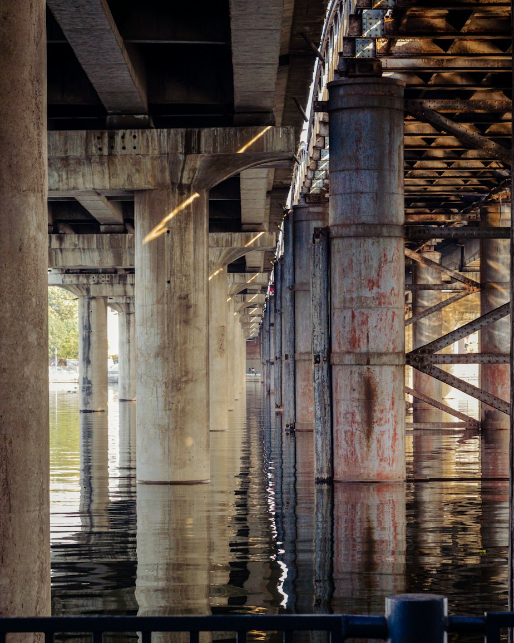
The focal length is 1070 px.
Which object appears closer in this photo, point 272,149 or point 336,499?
point 336,499

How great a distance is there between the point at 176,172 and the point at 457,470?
804 centimetres

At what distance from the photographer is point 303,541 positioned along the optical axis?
1302cm

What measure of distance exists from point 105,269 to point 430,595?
45.6m

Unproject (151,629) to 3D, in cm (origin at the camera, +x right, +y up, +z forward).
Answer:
(-38, -111, 388)

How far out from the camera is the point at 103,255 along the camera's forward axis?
36.7m

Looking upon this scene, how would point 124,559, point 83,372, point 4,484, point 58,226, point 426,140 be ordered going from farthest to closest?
point 83,372, point 58,226, point 426,140, point 124,559, point 4,484

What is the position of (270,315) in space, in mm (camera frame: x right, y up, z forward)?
(799, 391, 65567)

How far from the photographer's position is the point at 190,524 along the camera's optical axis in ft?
48.8

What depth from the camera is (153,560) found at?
39.3 ft

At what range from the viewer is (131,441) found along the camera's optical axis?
31246 millimetres

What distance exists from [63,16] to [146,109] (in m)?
5.40

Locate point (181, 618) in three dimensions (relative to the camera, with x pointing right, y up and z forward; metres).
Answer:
(-0.28, -1.10, 3.98)

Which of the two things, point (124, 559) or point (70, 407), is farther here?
point (70, 407)

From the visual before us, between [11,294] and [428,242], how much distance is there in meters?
36.0

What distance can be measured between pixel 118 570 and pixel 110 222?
847 inches

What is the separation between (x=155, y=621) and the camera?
3.93 metres

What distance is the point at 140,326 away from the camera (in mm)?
20272

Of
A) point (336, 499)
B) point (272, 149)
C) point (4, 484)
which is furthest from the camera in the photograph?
point (272, 149)

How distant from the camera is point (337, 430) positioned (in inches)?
706

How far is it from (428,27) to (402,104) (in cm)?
133

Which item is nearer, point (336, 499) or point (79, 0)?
point (79, 0)

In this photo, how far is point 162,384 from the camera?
20.0 meters
